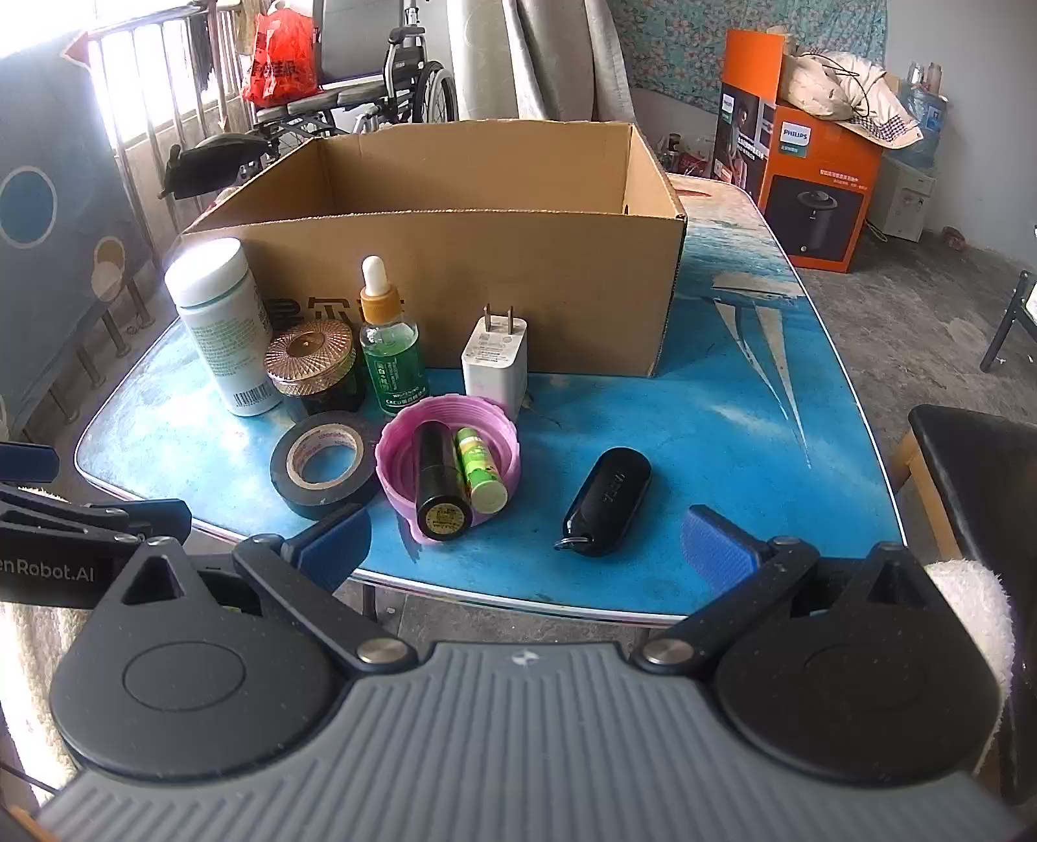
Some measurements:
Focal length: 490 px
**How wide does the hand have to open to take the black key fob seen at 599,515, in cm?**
3.0 centimeters

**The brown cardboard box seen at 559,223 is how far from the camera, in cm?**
23.3 centimeters

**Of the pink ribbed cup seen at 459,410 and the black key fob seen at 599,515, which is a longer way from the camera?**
the pink ribbed cup

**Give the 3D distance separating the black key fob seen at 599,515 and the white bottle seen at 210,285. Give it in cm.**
24.2 centimeters

